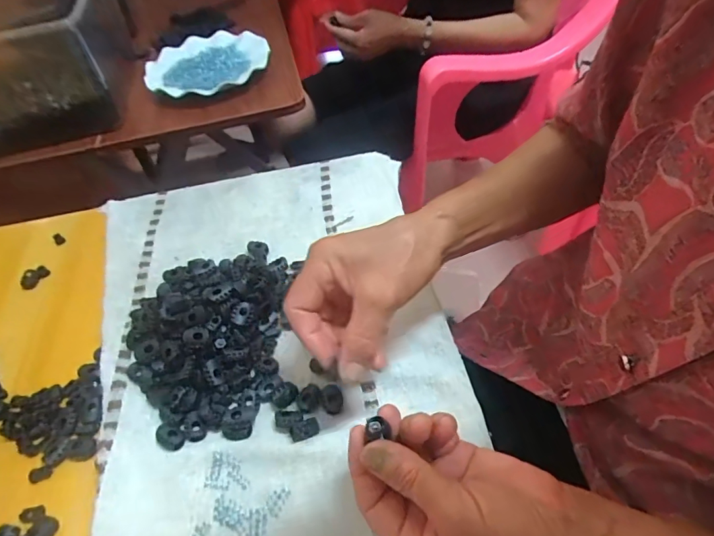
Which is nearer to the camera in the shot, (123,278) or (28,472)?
(28,472)

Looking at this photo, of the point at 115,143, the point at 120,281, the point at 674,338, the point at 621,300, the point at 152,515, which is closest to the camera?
the point at 674,338

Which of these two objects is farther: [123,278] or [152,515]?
[123,278]

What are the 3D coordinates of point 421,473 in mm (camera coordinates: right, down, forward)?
(35, 111, 239)

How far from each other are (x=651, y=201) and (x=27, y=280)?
0.565 meters

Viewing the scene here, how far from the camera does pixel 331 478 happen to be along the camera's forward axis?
0.313 meters

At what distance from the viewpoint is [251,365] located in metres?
0.365

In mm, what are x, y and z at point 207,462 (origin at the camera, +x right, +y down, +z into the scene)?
(-110, 143, 326)

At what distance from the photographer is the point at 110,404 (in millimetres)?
349

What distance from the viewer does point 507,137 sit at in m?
0.896

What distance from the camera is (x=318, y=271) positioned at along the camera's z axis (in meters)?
0.288

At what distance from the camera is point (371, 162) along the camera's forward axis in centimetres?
55.5

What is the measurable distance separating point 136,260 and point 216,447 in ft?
0.778

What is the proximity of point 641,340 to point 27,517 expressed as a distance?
1.420 ft

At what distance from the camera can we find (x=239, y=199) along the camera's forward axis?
526mm

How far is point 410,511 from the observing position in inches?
9.70

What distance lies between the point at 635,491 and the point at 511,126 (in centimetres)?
74.3

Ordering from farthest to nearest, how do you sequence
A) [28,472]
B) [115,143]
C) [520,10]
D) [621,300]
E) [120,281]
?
[520,10] → [115,143] → [120,281] → [28,472] → [621,300]

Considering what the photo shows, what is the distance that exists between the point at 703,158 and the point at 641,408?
156 millimetres

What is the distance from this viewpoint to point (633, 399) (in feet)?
0.923

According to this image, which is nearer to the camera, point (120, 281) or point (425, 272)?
point (425, 272)

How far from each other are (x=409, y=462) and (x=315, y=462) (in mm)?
103

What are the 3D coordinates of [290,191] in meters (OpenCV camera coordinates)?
(-0.079, -0.091, 0.526)
